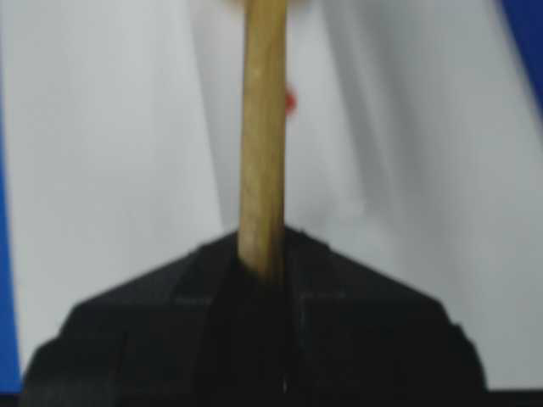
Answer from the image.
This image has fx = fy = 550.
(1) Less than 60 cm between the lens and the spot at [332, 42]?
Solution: yes
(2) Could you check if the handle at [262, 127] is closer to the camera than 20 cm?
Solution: yes
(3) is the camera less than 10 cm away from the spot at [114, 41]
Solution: no
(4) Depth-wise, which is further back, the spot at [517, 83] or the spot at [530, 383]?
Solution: the spot at [517, 83]
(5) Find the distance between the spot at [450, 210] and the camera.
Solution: 22.4 cm
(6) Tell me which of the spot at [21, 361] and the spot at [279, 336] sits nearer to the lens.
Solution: the spot at [279, 336]
